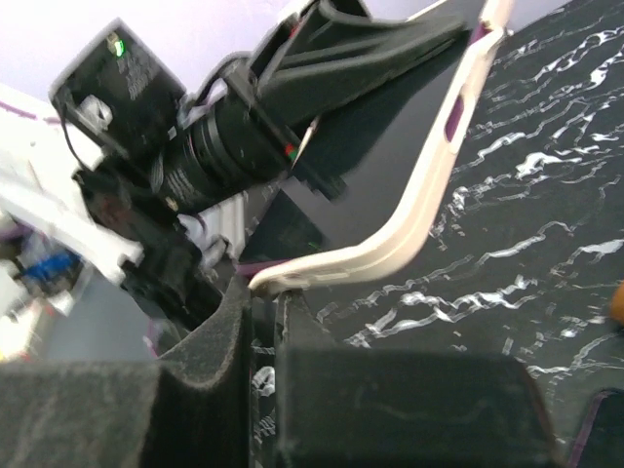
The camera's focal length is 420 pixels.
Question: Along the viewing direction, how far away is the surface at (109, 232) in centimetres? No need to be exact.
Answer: 40

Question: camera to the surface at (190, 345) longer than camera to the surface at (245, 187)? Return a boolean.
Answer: false

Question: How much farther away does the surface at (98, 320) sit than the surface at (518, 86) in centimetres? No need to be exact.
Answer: 13

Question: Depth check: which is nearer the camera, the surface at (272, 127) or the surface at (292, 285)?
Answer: surface at (292, 285)

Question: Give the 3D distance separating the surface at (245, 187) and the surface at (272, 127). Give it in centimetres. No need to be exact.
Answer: 7

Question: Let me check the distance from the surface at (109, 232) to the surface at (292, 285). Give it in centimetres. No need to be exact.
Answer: 34

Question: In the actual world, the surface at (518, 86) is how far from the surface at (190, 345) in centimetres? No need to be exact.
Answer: 57

